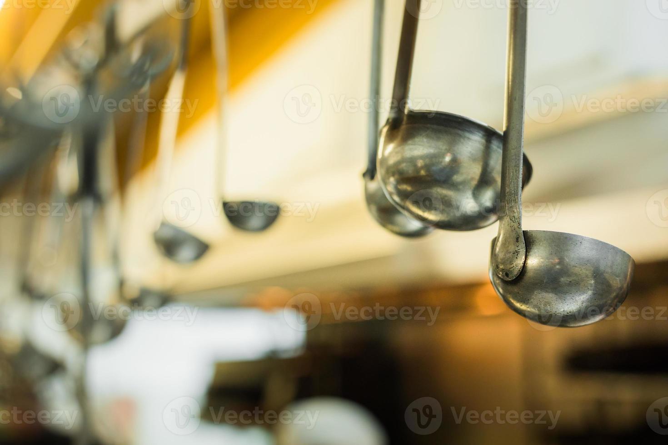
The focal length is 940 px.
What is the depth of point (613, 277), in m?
0.588
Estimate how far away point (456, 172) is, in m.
0.632
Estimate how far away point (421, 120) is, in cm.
64.8
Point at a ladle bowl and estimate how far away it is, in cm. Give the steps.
Pixel: (443, 169)
Endpoints: (382, 136), (498, 198)
Span in the image = √((498 − 382)² + (198 − 136)²) = 132 px
True span ≈ 8.9 cm
Distance = focal length × true span ÷ span in the image = 940 × 8.9 ÷ 132 = 63.4 cm
